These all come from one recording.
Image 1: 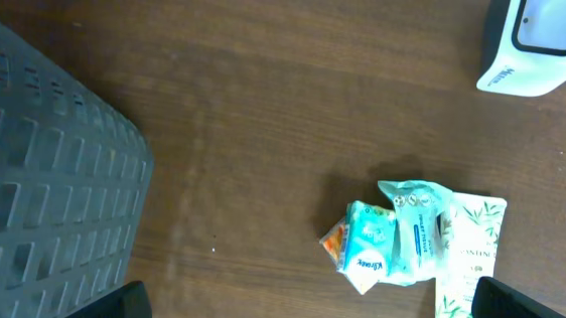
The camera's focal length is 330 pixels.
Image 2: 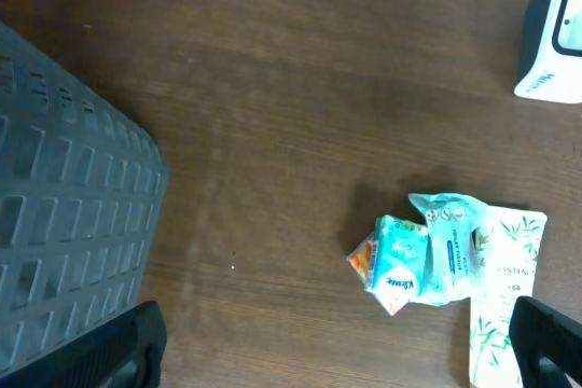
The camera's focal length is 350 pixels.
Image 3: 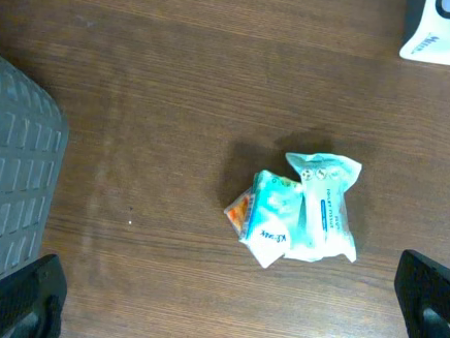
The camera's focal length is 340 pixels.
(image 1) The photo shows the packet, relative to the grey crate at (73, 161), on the right.
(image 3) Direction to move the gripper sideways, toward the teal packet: right.
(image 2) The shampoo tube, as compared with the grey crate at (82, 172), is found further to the right in the image.
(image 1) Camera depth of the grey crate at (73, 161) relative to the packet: closer.
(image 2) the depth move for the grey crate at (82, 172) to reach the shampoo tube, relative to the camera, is farther
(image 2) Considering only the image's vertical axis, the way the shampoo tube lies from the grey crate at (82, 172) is down.
